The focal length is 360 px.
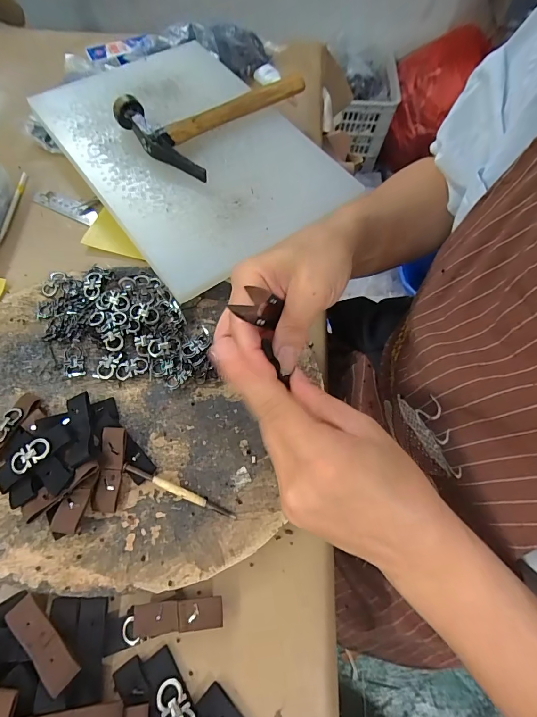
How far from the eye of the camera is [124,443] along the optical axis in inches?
11.19

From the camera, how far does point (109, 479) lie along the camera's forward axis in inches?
10.99

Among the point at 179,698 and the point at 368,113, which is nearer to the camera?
the point at 179,698

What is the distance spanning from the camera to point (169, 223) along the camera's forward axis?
37.8cm

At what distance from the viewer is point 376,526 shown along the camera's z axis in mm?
185

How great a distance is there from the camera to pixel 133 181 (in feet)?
1.295

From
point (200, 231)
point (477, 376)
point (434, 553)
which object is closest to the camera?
point (434, 553)

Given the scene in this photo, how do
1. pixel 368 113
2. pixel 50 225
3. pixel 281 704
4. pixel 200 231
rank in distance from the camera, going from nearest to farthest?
pixel 281 704 → pixel 200 231 → pixel 50 225 → pixel 368 113

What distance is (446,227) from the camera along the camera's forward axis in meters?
0.362

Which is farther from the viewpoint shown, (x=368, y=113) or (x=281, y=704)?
(x=368, y=113)

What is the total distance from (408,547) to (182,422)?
19.3 centimetres

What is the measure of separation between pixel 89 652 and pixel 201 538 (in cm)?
10.1

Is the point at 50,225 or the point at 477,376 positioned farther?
the point at 50,225

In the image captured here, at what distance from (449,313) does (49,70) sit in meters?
0.938

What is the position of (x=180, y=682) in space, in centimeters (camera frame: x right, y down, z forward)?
(-6.1, 21.8, 24.7)

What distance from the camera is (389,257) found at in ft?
1.044

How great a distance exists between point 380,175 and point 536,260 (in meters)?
1.589

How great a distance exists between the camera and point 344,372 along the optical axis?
409 mm

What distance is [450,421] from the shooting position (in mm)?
253

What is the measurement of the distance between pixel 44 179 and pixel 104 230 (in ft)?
0.507

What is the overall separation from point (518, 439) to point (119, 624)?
11.40 inches

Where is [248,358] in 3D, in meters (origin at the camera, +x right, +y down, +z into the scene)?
(-0.013, 0.000, 0.221)

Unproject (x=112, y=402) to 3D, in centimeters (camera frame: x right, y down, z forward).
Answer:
(-13.9, 3.8, 31.1)
